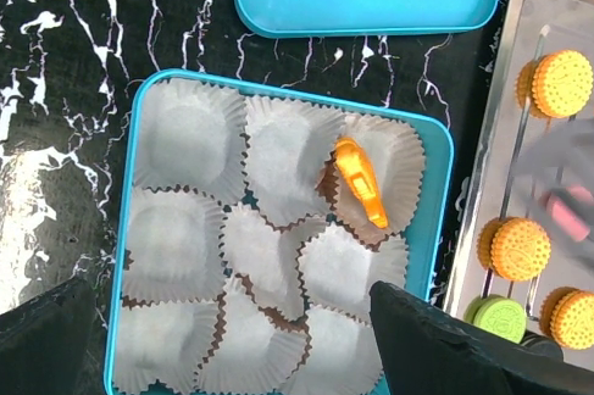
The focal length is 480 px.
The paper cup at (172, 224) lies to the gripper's left.
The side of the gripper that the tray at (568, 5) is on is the right.
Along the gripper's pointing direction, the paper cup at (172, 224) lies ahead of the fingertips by ninety-four millimetres.
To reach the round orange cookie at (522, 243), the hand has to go right.
